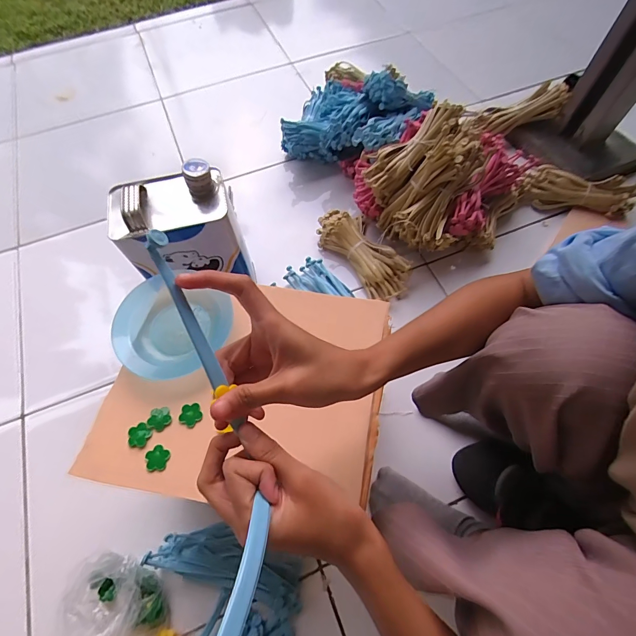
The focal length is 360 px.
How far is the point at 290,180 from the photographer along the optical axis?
89.8cm

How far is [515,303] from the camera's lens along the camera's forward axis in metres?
0.322

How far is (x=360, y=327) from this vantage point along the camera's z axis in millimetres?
411

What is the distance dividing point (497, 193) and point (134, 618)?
34.72 inches

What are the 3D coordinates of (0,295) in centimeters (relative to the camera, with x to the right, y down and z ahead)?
(-74.0, -5.1, 84.0)

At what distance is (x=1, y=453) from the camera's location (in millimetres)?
704

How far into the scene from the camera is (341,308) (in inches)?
16.32

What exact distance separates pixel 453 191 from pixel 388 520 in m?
0.534

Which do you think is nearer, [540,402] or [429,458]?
[540,402]

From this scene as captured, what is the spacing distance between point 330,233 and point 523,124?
20.47 inches

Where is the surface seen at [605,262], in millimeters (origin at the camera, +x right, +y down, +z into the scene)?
(209, -40, 261)

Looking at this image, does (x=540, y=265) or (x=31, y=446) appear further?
(x=31, y=446)

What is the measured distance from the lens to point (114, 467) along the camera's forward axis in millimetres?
347

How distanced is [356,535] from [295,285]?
0.527 meters

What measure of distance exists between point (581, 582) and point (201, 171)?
545mm

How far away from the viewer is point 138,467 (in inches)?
13.68

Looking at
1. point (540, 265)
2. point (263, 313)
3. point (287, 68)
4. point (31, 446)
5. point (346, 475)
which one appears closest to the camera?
point (263, 313)

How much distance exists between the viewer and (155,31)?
1143 millimetres

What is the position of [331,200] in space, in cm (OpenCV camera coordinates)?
(3.3, -29.1, 89.0)

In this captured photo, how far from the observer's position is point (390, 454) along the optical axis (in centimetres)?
58.0

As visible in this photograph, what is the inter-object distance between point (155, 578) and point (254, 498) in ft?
1.350

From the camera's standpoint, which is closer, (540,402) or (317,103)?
(540,402)

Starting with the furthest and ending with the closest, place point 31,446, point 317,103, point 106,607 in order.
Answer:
point 317,103 > point 31,446 > point 106,607
